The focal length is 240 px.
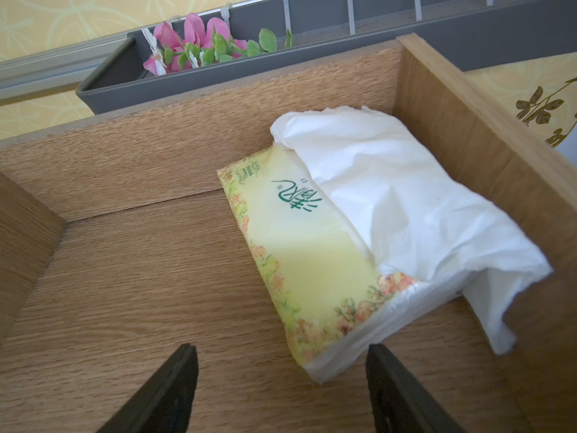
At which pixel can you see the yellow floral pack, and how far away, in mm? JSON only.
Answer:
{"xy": [299, 262], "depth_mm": 104}

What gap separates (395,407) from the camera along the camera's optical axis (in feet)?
0.237

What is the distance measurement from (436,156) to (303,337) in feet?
0.375

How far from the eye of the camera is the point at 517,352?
105 mm

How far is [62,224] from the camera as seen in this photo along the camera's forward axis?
0.718 feet

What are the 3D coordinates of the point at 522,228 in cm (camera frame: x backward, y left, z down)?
(-9.2, -8.4, 0.4)

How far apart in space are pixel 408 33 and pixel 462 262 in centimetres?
14.6

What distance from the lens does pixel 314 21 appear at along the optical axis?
26.4cm

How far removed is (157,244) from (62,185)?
0.093 m

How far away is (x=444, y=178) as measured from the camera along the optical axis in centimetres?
10.5

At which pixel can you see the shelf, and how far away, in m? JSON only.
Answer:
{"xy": [149, 262], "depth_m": 0.184}

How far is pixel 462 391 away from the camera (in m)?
0.116

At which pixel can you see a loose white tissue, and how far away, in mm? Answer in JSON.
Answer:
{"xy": [393, 210], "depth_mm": 103}

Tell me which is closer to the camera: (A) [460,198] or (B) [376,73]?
(A) [460,198]

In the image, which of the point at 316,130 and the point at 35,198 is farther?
the point at 35,198

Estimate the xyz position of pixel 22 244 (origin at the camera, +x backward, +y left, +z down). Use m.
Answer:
(-0.185, 0.213, 0.021)

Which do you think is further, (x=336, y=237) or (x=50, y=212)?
(x=50, y=212)

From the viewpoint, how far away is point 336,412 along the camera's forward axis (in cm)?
11.7

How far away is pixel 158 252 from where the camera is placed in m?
0.188

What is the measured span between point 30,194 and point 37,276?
0.065 meters
